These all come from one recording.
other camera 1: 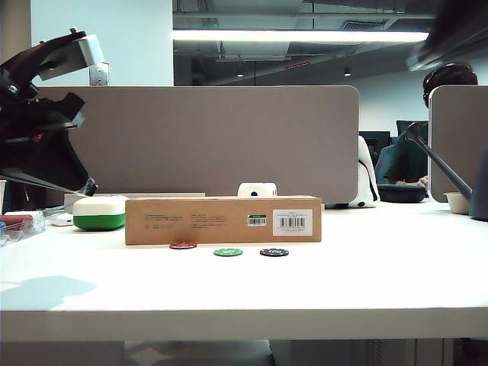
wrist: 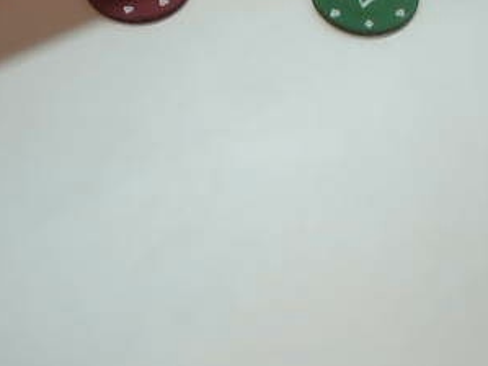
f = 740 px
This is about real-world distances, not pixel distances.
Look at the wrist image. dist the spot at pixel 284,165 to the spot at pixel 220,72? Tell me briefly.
Looks like 4.1 centimetres.
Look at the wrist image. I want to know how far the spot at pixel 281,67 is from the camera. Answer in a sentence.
It's roughly 24.4 centimetres from the lens.
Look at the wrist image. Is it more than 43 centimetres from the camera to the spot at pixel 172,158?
Nope
